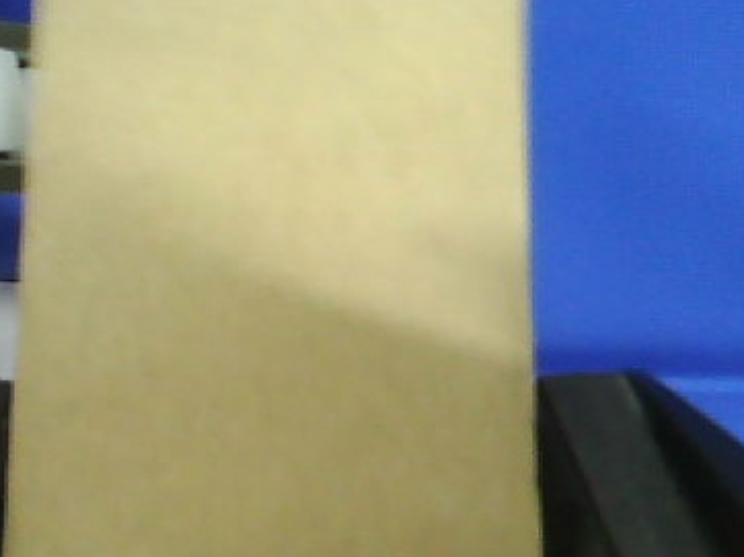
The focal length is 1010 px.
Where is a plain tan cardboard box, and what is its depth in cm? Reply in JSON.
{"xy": [274, 496], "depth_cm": 9.0}
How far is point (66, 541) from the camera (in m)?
0.09
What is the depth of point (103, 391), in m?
0.09
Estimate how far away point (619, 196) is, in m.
0.27
